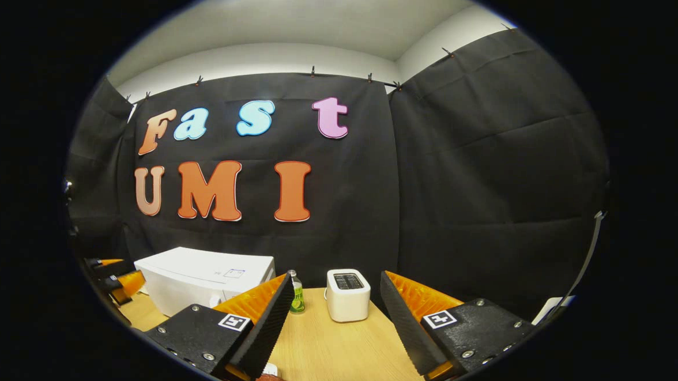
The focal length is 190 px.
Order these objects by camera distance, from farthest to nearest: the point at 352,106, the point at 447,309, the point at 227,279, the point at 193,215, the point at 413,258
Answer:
the point at 352,106
the point at 413,258
the point at 193,215
the point at 227,279
the point at 447,309

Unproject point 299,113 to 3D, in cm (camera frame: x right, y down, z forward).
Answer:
(-20.2, -45.1, 86.7)

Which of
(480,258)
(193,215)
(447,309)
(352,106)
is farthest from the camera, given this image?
(352,106)

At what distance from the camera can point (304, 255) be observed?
804 mm

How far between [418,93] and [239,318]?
48.89 inches

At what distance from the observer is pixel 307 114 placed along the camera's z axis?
34.66 inches

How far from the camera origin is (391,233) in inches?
35.85

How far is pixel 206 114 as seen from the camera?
2.412 ft

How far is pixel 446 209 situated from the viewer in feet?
2.330

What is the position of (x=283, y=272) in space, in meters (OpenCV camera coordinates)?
(-0.261, 0.439, 0.769)

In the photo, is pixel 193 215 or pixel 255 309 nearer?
pixel 255 309

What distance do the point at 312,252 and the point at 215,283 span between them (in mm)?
540

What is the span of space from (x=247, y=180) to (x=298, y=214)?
0.968ft

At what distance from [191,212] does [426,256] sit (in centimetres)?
115.6

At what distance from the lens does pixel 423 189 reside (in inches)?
33.85

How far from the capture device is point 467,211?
23.90 inches

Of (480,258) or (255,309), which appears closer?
(255,309)

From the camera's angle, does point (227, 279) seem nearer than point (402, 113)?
Yes

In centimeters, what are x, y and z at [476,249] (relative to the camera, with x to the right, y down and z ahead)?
(52.8, 25.2, 53.1)

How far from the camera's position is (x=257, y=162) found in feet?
2.579

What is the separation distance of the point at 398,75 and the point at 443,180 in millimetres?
1864

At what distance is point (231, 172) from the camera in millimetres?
744

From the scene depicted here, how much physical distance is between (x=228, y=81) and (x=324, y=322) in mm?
1424
